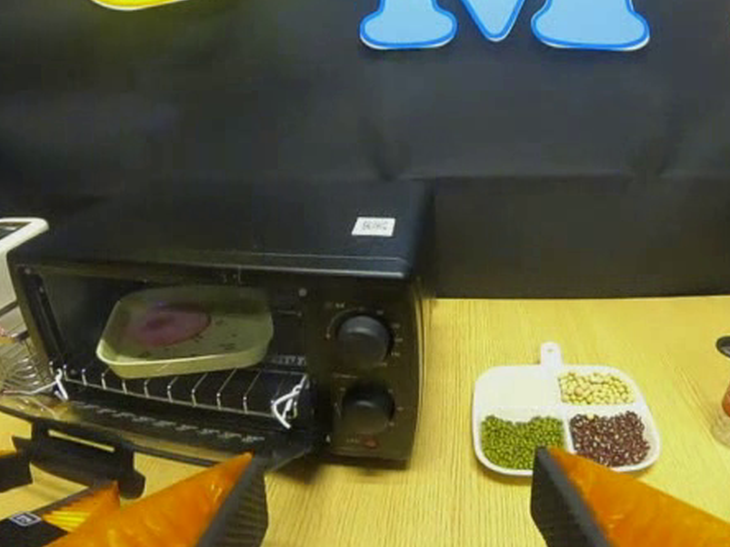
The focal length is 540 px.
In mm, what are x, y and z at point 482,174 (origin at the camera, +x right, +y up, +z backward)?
(125, 119, -542)

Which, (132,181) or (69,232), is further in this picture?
(132,181)

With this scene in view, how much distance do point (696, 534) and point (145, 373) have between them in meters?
0.381

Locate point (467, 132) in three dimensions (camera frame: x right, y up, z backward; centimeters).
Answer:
(10.7, 16.7, -52.4)

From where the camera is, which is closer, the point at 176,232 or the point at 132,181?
the point at 176,232

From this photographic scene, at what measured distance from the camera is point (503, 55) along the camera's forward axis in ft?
1.585

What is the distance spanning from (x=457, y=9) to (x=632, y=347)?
0.438 m

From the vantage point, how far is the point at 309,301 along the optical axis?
12.30 inches

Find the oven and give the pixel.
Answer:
(227, 334)

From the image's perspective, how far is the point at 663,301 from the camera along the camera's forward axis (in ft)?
1.931

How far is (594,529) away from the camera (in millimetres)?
92

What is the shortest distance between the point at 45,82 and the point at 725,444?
0.885 meters

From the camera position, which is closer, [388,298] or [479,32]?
[388,298]

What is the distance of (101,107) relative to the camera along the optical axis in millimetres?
575

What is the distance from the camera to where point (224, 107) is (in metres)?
0.555

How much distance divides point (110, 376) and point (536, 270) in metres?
0.461

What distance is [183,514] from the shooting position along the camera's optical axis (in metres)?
0.107

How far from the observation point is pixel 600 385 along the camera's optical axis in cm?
41.4
